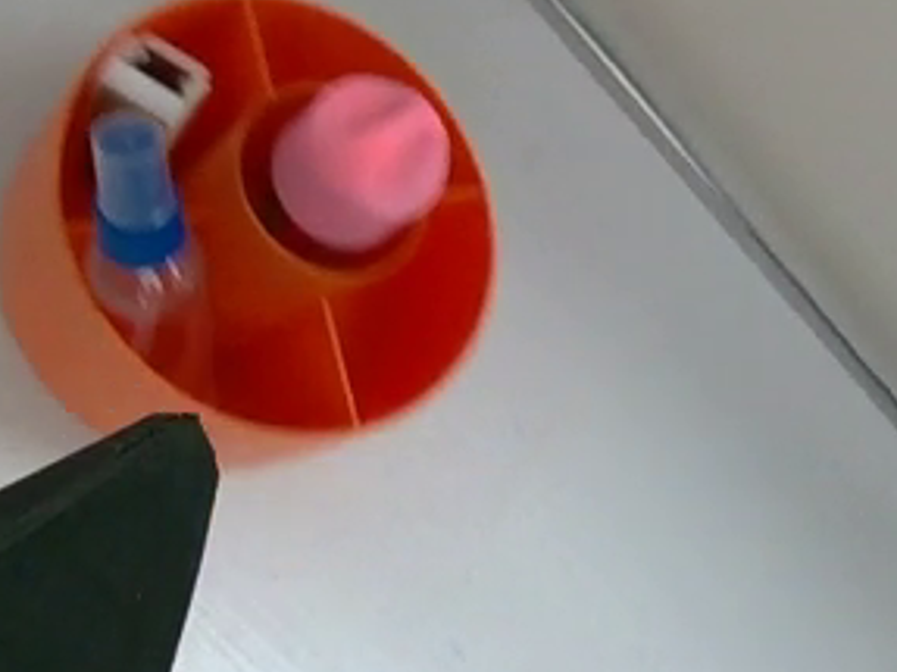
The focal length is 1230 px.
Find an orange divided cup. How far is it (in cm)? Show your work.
Pixel: (326, 348)
Edge pixels: (60, 110), (441, 377)
Size in the image = sqrt((441 - 60)^2 + (377 - 110)^2) = 465 px
True size: about 14.3 cm
Depth = focal length * true size / size in the image = 1230 * 14.3 / 465 = 37.8 cm
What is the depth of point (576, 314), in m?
0.571
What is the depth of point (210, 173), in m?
0.362
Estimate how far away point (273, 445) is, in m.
0.374
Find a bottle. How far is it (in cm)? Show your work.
Pixel: (148, 279)
Edge pixels: (87, 265), (195, 249)
Size in the image = sqrt((195 - 87)^2 + (265 - 249)^2) = 109 px
True size: about 2.9 cm
Depth = focal length * true size / size in the image = 1230 * 2.9 / 109 = 32.7 cm
